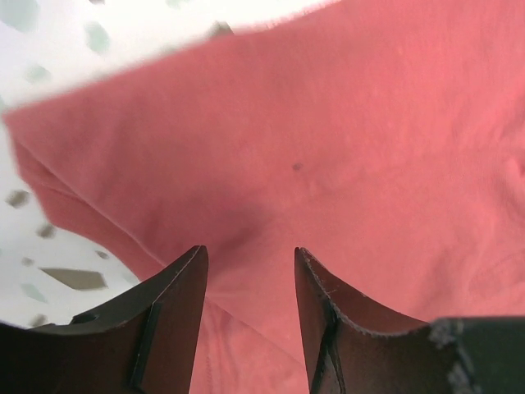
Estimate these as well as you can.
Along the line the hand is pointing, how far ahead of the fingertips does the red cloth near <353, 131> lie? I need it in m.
0.064 m.
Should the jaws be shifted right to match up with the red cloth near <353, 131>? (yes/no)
Yes.
